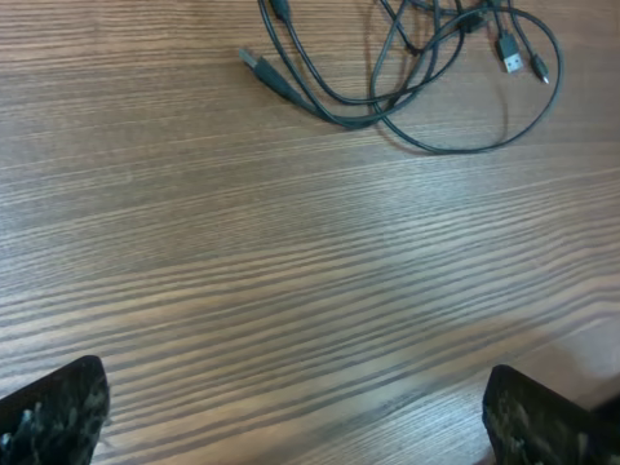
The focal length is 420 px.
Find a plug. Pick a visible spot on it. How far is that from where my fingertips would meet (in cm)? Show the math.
Where the fingertips would meet: pixel (297, 382), depth ≈ 9.5 cm
Plug: pixel (505, 44), depth ≈ 35.2 cm
Ahead = object depth − fingertip depth = 35.2 − 9.5 = 25.7 cm
Right of the fingertips ≈ 17.3 cm
Down from the fingertips ≈ -19.4 cm
Distance = √(ahead² + right² + down²) = √(25.7² + 17.3² + (-19.4)²) = 36.6 cm
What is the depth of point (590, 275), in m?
0.404
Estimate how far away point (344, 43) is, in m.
0.299
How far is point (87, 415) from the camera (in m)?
0.087
